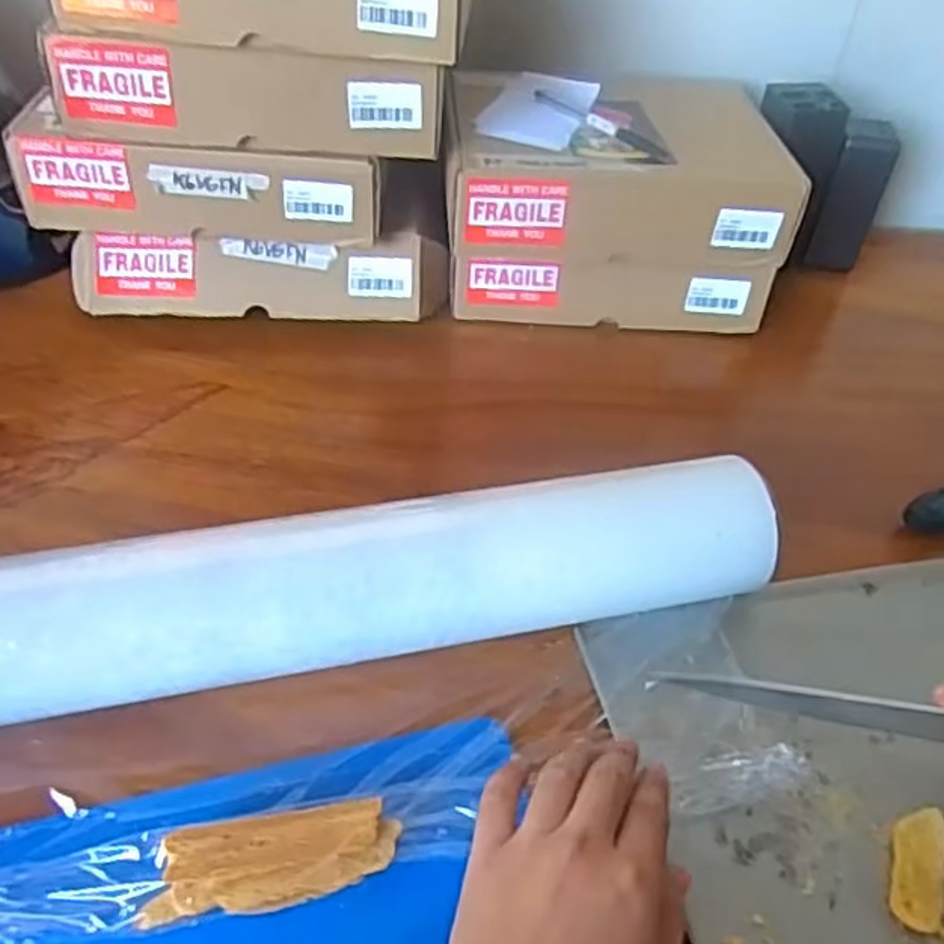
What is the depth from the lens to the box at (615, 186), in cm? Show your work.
Opposite edges: (444, 170), (810, 179)
Real size across the line of sight ~ 30.0 cm
Size in pixels = sqrt((810 - 444)**2 + (179 - 170)**2) = 366 px
Focal length ~ 870 px
Depth = focal length * real size / size in pixels = 870 * 30.0 / 366 = 71.3 cm
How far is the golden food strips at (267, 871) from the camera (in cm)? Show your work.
Opposite edges: (161, 879), (399, 839)
Real size across the line of sight ~ 10.7 cm
Size in pixels = sqrt((399 - 161)**2 + (879 - 839)**2) = 241 px
Depth = focal length * real size / size in pixels = 870 * 10.7 / 241 = 38.6 cm
